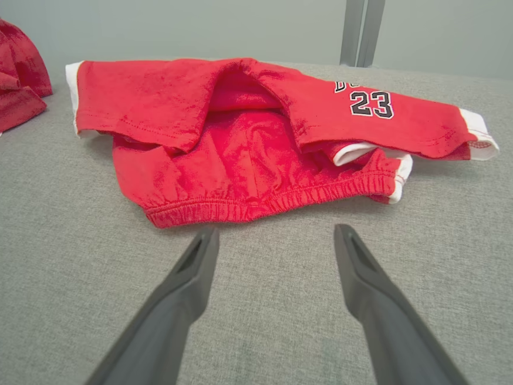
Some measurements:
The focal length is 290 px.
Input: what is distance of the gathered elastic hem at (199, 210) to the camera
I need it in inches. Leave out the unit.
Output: 8.2
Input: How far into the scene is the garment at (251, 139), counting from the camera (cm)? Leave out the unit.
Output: 25.3
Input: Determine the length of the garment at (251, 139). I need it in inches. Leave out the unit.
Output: 12.3
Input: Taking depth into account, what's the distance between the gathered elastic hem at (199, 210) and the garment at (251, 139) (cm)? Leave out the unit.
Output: 8.4
